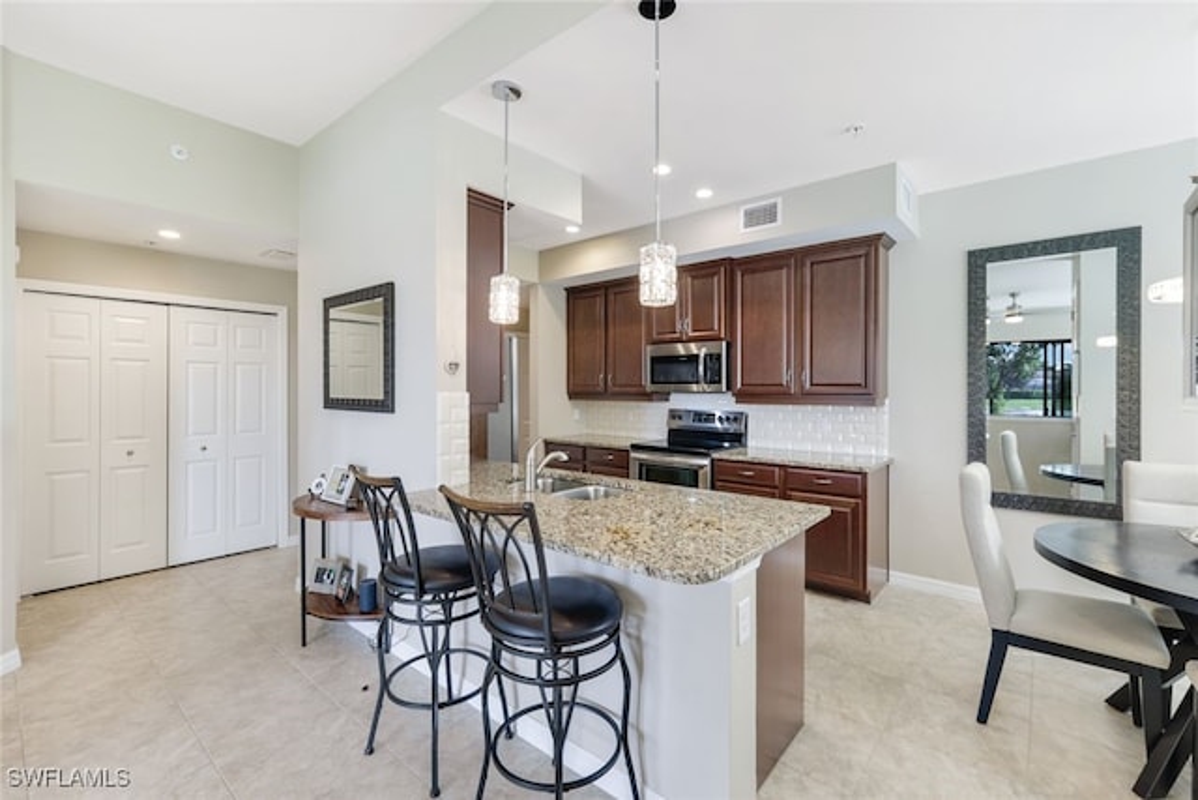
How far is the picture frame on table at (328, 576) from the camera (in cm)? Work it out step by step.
Edges: (332, 558), (320, 593)
Real span: about 21.8 cm
Span in the image = sqrt((332 - 320)^2 + (593 - 558)^2) = 37 px
Focal length: about 540 px
Distance = focal length * real span / span in the image = 540 * 21.8 / 37 = 318.2 cm
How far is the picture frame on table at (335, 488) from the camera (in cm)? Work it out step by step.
Edges: (348, 465), (337, 505)
Real span: about 23.5 cm
Span in the image = sqrt((348 - 337)^2 + (505 - 465)^2) = 41 px
Distance = focal length * real span / span in the image = 540 * 23.5 / 41 = 309.5 cm
